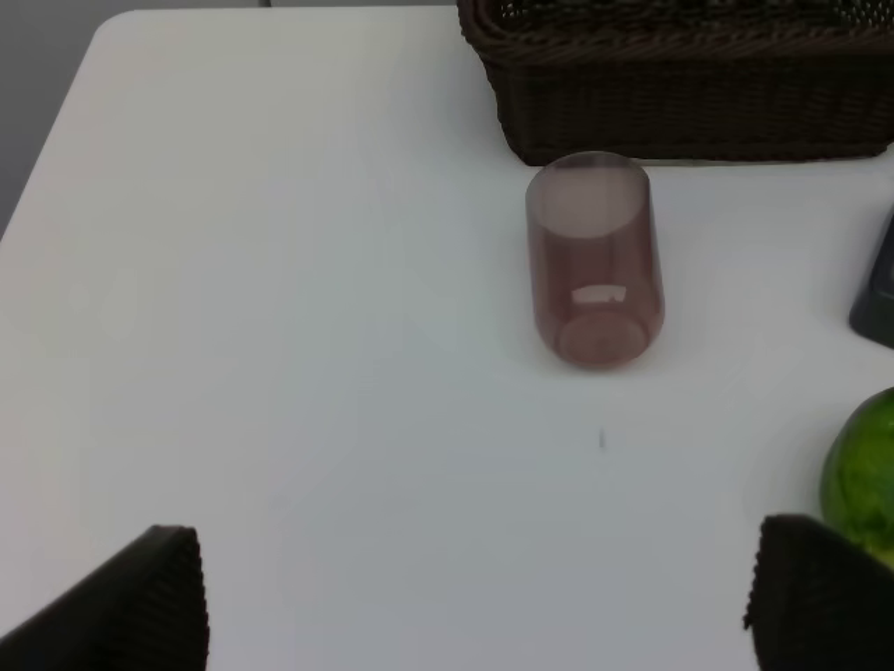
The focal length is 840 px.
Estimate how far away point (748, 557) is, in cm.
36.3
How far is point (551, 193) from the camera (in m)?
0.425
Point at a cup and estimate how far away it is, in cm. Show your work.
Pixel: (590, 260)
Opposite edges: (581, 152), (605, 369)
Size in pixels = sqrt((605 - 581)^2 + (369 - 152)^2) = 218 px
Physical size ≈ 11.2 cm
Depth = focal length * physical size / size in pixels = 840 * 11.2 / 218 = 43.2 cm
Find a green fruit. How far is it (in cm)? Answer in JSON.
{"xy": [865, 477], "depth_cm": 33.4}
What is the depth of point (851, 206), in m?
0.491
